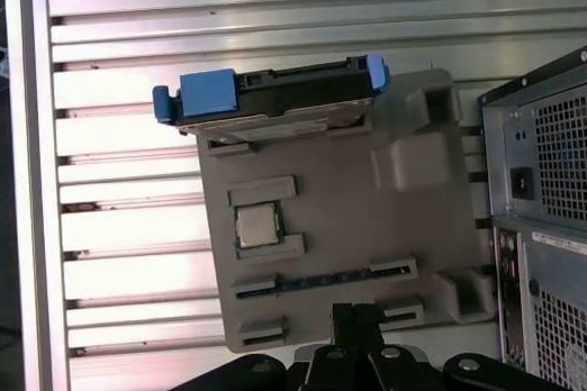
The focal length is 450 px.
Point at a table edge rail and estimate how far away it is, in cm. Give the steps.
Location: (19, 158)
Endpoints: (13, 148), (55, 146)
Apparent size = √((55 - 13)² + (148 - 146)²) = 42 px
Actual size ≈ 3.5 cm
Depth = focal length × actual size / apparent size = 450 × 3.5 / 42 = 37.5 cm
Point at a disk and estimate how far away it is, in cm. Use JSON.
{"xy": [271, 90], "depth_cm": 22.2}
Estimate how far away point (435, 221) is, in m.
0.370
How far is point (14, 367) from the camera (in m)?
1.178
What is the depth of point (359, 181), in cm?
36.9
